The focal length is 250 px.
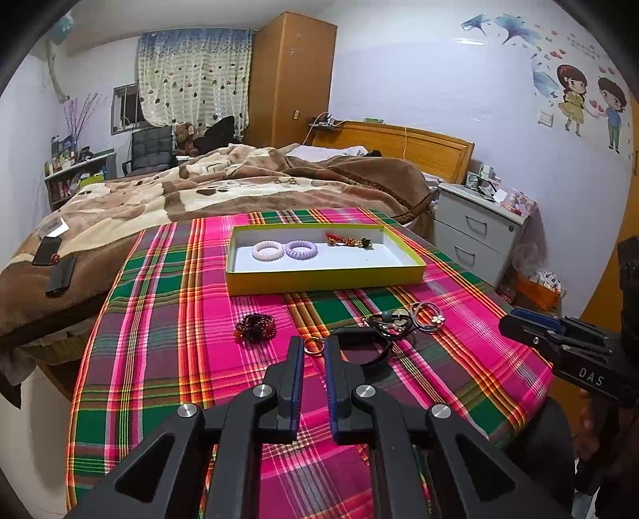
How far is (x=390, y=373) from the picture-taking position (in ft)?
0.713

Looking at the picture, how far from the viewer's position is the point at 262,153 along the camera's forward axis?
4.484 ft

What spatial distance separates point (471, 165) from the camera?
111.8cm

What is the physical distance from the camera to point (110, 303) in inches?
9.50

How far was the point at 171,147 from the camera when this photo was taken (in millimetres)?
1898

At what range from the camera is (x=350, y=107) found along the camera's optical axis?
68.05 inches

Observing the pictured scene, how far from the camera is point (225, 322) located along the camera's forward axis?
0.253 meters

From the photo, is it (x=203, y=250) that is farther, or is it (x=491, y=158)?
(x=491, y=158)

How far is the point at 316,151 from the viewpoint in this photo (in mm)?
1667

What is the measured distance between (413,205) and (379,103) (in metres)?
1.180

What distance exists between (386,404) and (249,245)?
37.8 centimetres

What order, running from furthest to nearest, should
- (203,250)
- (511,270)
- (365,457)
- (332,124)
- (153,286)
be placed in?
(332,124) → (511,270) → (203,250) → (153,286) → (365,457)

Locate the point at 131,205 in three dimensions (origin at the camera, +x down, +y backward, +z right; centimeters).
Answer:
(-27.9, -70.4, -69.9)

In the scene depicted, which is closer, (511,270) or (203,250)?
(203,250)

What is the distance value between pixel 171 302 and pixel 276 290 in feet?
0.451

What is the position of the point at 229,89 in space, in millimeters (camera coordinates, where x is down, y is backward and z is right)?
(-2070, -1953, -952)

